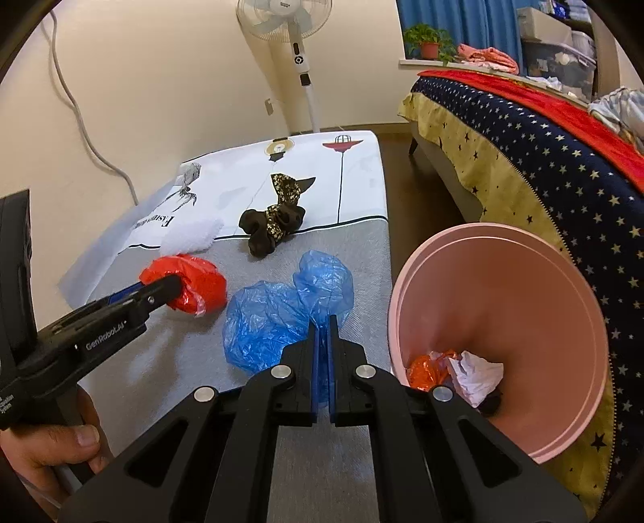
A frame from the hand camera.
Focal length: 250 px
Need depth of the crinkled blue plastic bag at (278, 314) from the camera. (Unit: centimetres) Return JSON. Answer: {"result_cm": 13.5}
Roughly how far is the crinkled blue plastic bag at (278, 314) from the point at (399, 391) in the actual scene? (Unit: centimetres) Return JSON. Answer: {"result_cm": 8.5}
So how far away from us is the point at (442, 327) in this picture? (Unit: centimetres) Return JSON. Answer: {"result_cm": 34.8}
